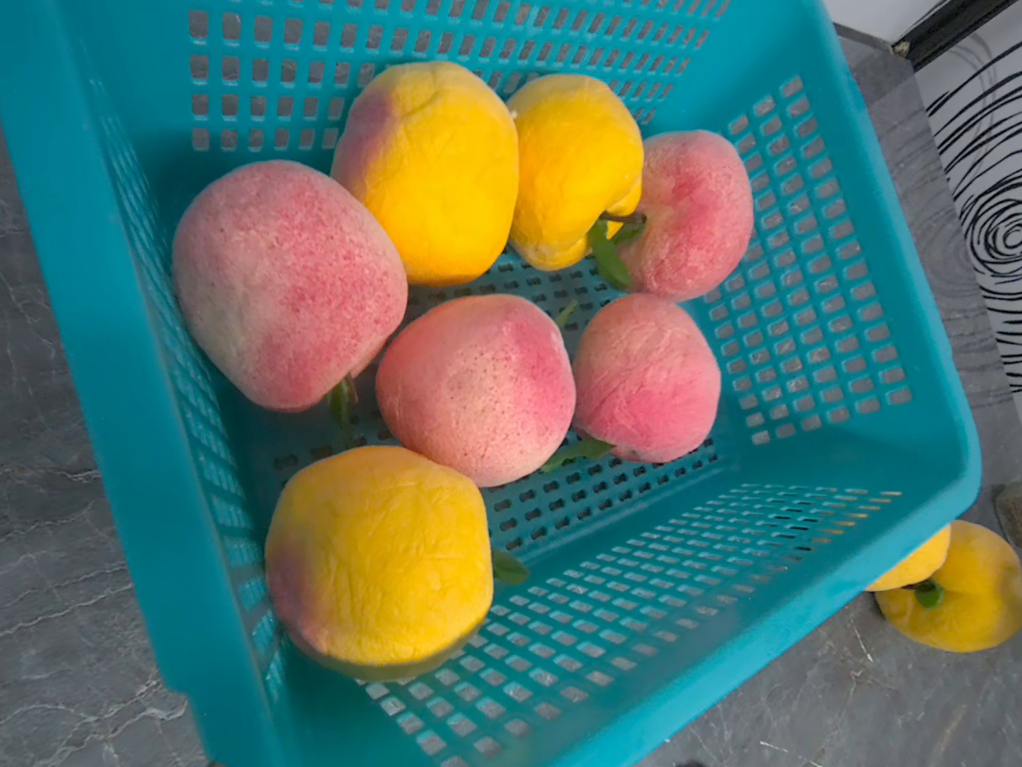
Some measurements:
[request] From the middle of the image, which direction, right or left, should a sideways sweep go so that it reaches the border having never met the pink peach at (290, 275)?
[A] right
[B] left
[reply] A
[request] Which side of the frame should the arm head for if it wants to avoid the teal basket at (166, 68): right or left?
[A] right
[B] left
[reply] A
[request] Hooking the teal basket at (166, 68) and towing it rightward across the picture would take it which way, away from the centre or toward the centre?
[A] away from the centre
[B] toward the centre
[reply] B
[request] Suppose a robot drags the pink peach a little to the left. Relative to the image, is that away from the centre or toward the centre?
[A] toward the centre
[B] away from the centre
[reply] B
